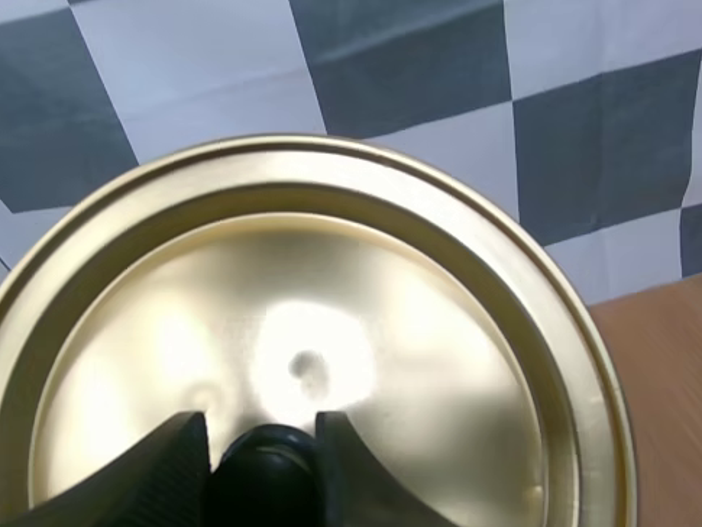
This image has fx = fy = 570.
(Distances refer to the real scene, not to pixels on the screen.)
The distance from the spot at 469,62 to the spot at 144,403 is 0.378 m.
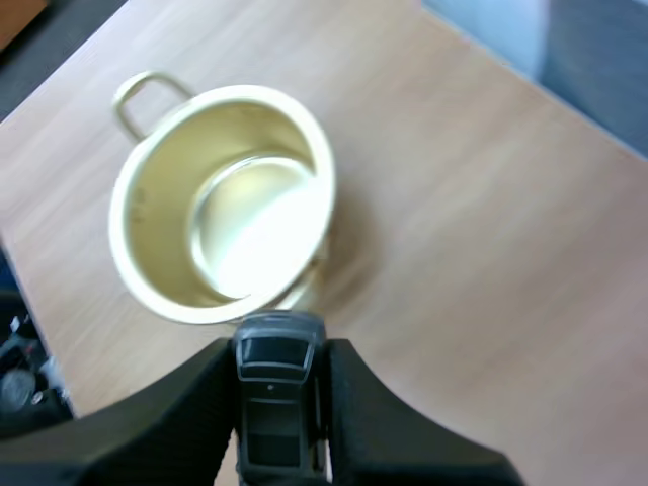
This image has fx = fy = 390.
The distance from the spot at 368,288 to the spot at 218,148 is 0.161 m.
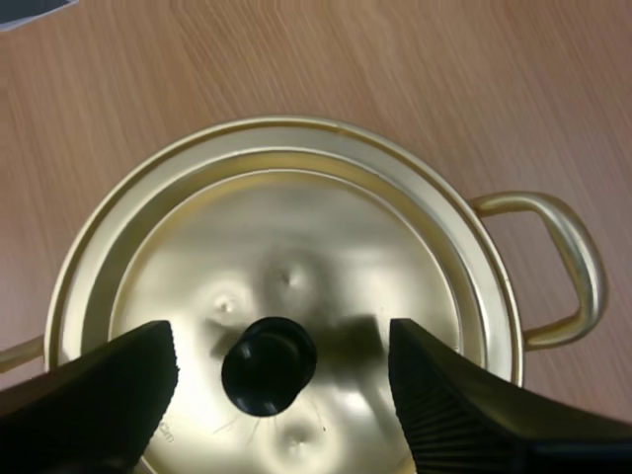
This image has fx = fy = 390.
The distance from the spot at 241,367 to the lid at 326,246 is 0.057 m.
